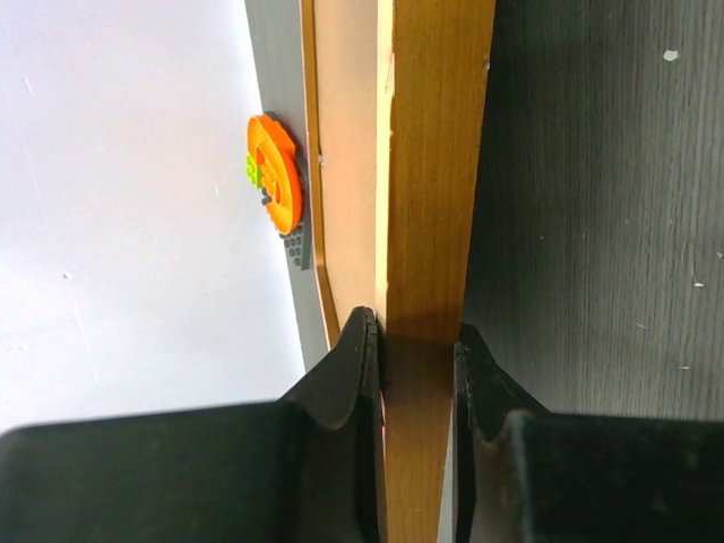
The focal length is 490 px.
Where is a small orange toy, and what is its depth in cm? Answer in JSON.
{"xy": [272, 170], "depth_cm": 49.4}
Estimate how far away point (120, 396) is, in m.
0.590
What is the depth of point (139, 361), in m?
0.592
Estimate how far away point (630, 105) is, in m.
0.183
